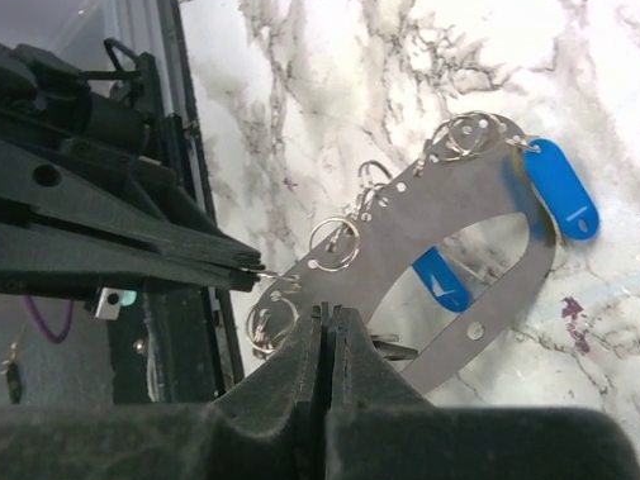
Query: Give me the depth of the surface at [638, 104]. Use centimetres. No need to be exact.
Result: Depth: 21 cm.
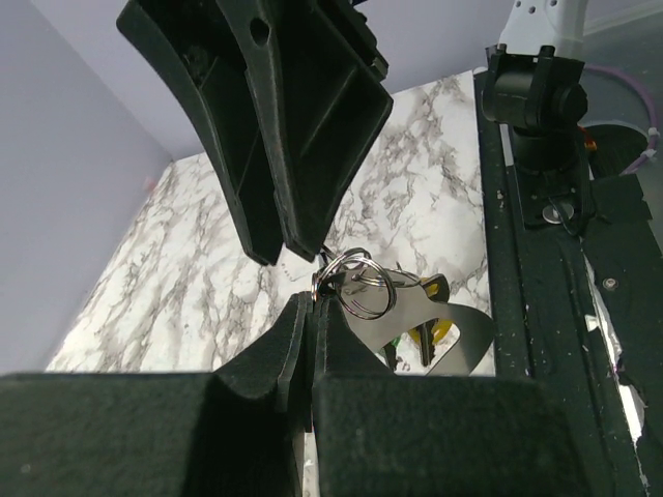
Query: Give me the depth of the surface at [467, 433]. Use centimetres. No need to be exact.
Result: Depth: 3 cm.
